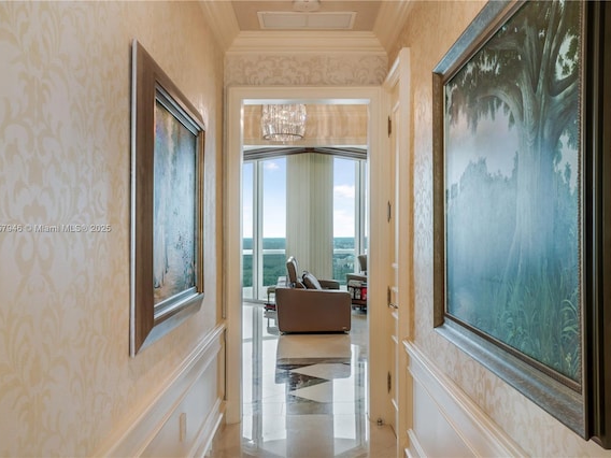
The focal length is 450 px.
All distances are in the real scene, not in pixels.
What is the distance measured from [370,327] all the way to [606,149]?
2.46m

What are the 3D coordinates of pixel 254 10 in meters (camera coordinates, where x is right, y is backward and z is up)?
(-0.30, -2.66, 1.29)

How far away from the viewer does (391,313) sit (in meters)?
3.09

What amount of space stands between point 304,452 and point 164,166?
1.96 metres

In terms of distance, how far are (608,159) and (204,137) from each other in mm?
2021

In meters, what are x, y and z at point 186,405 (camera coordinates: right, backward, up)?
(-0.57, -2.17, -0.85)

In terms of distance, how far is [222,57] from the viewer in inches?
118

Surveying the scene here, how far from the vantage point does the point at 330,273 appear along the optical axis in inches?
337

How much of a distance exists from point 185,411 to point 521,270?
5.54ft

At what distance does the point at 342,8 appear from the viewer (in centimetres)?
263

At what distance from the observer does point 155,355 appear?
1.71m

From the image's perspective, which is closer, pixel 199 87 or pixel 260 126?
pixel 199 87

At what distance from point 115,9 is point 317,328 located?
5077 mm

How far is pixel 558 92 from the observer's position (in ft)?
3.14

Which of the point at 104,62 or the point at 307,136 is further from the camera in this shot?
the point at 307,136

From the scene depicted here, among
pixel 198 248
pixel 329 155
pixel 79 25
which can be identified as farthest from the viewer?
pixel 329 155

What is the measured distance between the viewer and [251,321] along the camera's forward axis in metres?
6.90

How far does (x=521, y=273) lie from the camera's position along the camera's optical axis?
1.16 m

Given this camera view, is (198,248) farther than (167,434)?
Yes

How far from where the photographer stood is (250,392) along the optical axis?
12.3 ft

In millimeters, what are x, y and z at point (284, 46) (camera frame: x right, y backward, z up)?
(-141, -3048, 1232)

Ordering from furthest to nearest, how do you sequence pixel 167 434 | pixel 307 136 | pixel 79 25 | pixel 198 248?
1. pixel 307 136
2. pixel 198 248
3. pixel 167 434
4. pixel 79 25

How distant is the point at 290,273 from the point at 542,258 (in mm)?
5392
